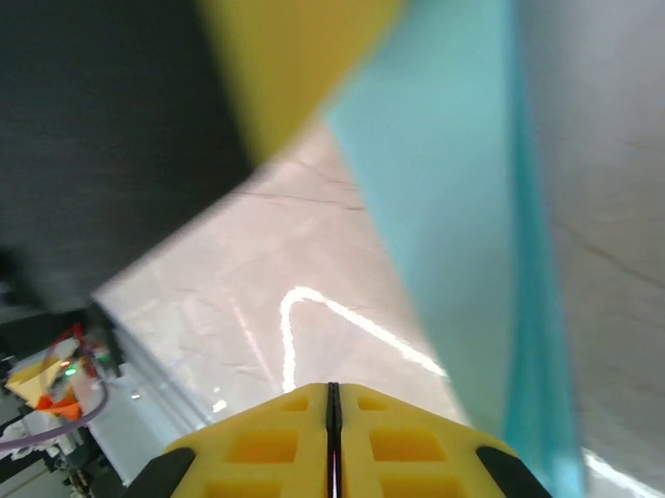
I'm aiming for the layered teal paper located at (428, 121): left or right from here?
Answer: right
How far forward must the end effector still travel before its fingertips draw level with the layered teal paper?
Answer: 0.014 m
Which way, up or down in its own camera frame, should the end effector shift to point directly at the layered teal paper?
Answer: up
